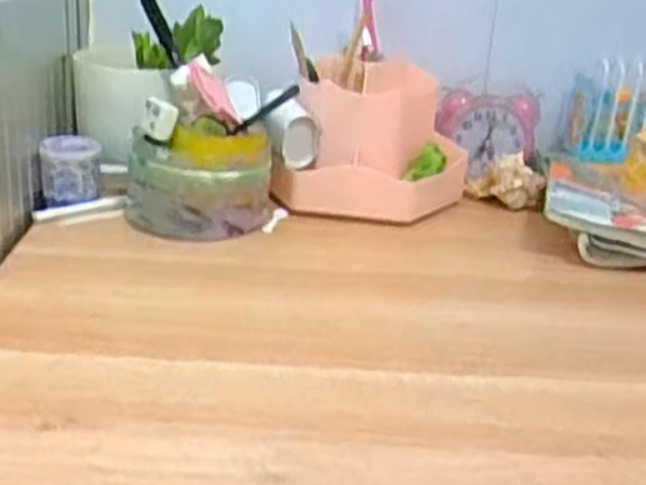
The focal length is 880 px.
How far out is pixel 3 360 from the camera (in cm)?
48.9

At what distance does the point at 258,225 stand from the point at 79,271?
0.159 m

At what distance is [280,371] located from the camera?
0.506 metres

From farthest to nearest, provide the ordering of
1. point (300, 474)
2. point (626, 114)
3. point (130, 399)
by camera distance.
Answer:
1. point (626, 114)
2. point (130, 399)
3. point (300, 474)

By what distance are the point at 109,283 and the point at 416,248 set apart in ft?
0.815

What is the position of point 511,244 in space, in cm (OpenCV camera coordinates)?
(15.5, 0.2, 72.6)

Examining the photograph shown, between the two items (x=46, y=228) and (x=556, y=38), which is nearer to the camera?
(x=46, y=228)

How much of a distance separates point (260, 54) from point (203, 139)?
191 millimetres

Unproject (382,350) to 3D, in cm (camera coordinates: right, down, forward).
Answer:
(3.7, 6.7, 54.2)

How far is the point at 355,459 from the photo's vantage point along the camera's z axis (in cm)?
42.5

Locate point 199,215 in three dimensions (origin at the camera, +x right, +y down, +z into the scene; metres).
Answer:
(-0.096, -0.021, 0.679)

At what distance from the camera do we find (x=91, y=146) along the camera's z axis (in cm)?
74.4

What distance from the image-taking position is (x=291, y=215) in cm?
75.9

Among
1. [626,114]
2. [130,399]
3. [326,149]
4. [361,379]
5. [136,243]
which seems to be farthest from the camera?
[626,114]

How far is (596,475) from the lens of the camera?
43.5 cm

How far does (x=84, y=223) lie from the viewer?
70.3cm

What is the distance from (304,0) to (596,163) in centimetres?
33.2

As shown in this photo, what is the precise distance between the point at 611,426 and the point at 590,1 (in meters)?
0.680

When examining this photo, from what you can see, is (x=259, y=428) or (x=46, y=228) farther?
(x=46, y=228)

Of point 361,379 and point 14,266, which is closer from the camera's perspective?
point 361,379

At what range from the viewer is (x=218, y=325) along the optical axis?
1.846 feet

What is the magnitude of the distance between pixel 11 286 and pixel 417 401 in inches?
11.20

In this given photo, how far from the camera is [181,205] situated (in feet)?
2.219
